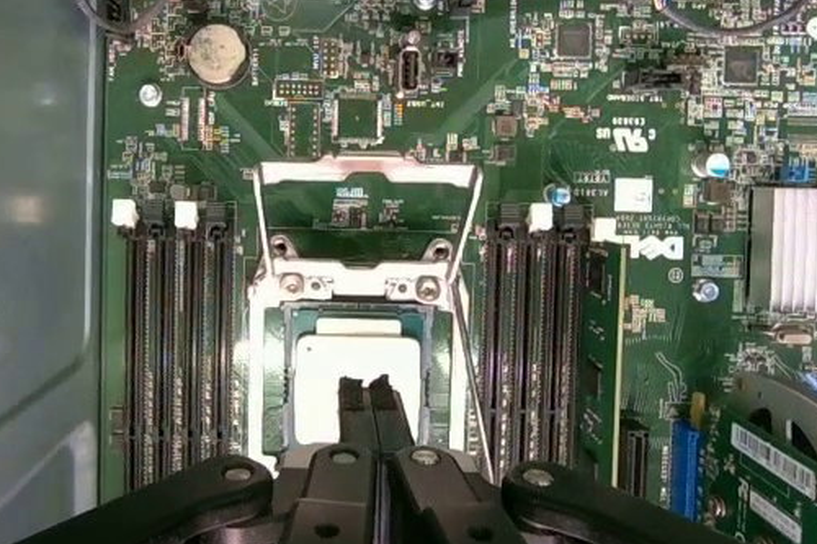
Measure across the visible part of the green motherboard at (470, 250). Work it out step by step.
Real size: about 23.0 cm
Edge pixels: (103, 236), (749, 261)
Size in pixels = sqrt((749 - 103)^2 + (261 - 236)^2) = 646 px
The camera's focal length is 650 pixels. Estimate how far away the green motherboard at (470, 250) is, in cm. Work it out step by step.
Distance from the camera = focal length * real size / size in pixels = 650 * 23.0 / 646 = 23.1 cm
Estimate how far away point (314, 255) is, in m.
0.230
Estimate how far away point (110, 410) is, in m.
0.231
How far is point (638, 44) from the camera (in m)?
0.226
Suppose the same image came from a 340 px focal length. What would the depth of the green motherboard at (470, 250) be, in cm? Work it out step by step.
Distance from the camera = focal length * real size / size in pixels = 340 * 23.0 / 646 = 12.1 cm
